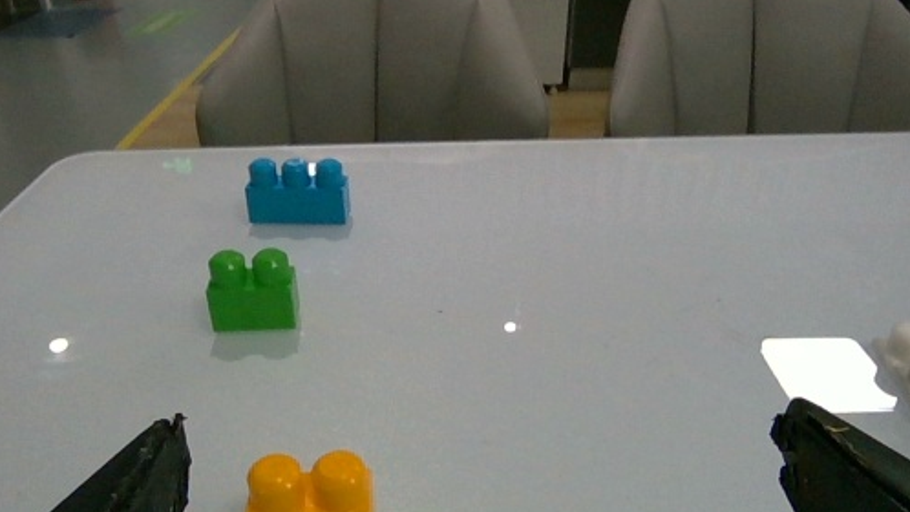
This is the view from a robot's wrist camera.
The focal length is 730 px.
What is the depth gap between the gripper fingertips and the yellow block @ <311, 509>, along the approach direction only, in m?
0.169 metres
Estimate how far the yellow block @ <311, 509> sits to the left or right of the gripper tips. Measure in m.
Left 0.051 metres
